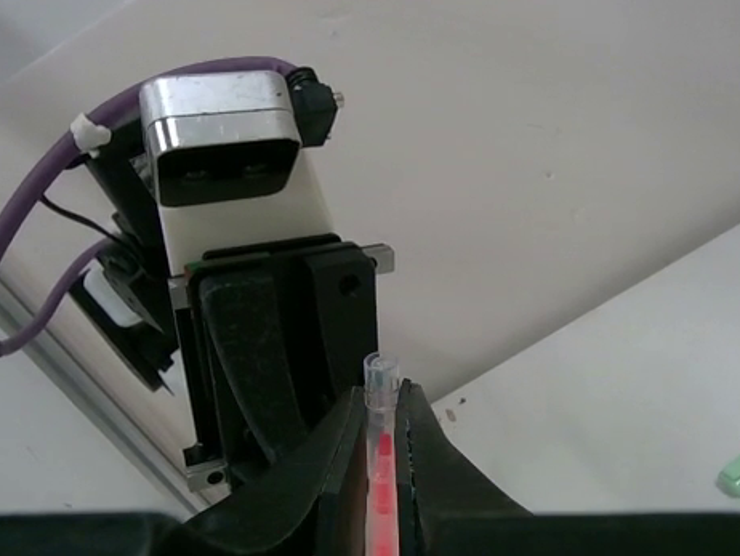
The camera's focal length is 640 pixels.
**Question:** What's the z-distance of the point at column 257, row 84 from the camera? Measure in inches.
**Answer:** 7.5 in

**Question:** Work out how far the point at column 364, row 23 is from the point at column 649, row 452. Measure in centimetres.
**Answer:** 50.6 cm

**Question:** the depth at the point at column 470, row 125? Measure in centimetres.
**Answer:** 71.6 cm

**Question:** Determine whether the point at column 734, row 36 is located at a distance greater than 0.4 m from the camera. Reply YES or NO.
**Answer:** YES

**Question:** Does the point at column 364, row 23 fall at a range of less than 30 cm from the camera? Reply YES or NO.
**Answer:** NO

